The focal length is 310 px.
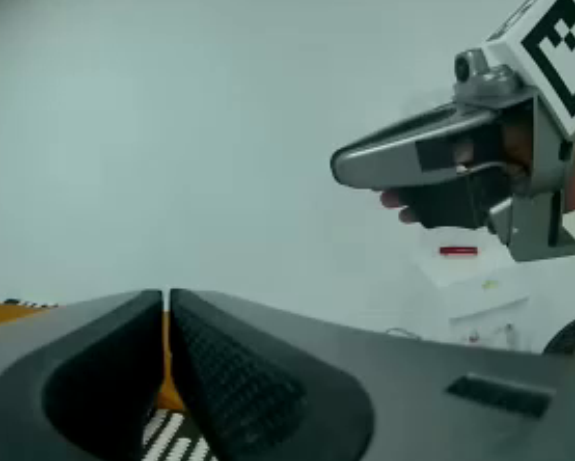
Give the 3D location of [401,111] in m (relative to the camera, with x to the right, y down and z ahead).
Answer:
(0.499, -0.467, 1.307)

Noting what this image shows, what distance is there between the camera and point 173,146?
1376 mm

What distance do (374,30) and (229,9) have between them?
68.1 centimetres

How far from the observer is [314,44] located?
4.170 ft

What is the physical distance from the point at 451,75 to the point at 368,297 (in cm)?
99.5

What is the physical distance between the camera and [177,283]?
1.49 m

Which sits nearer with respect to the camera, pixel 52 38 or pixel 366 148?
pixel 366 148

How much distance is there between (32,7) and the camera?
1.23 meters

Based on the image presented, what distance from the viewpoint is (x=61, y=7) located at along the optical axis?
1233 mm

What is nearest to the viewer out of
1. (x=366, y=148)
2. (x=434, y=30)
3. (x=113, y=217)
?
(x=366, y=148)

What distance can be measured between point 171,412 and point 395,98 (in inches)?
63.96

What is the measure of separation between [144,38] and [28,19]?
39.81 inches

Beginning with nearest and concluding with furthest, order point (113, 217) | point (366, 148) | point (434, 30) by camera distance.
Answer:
point (366, 148) → point (434, 30) → point (113, 217)

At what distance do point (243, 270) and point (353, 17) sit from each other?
123.4cm

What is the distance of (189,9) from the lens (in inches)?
48.95

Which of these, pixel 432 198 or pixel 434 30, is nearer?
pixel 432 198

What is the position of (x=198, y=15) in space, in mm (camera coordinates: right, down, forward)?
(-374, -1036, 1251)

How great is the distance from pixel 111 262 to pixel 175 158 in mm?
664

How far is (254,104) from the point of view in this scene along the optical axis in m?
1.33

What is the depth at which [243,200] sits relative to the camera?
140.9 centimetres

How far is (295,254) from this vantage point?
1.44 meters

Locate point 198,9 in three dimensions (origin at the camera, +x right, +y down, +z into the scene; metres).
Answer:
(-0.372, -1.071, 1.245)
